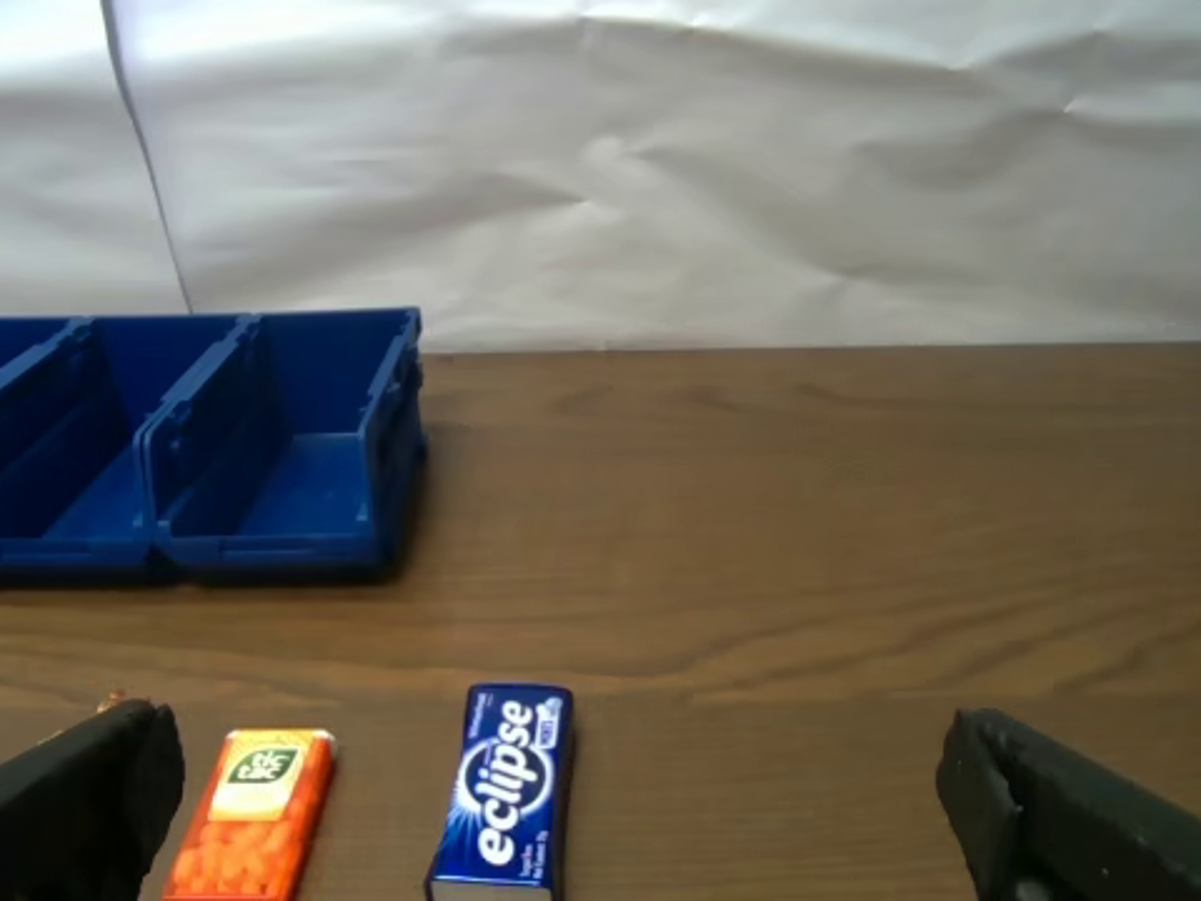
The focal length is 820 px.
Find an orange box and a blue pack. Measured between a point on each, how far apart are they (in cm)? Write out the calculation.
Orange box: pixel (248, 842), depth ≈ 25.3 cm
Blue pack: pixel (499, 854), depth ≈ 24.6 cm
Difference in the image plane ≈ 7.8 cm
Depth difference = 25.3 − 24.6 = 0.7 cm
Distance = √(difference in the image plane² + depth difference²) = √(7.8² + 0.7²) = 7.8 cm
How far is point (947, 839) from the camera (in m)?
0.27
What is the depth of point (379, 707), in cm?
32.3
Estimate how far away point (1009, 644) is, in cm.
34.7
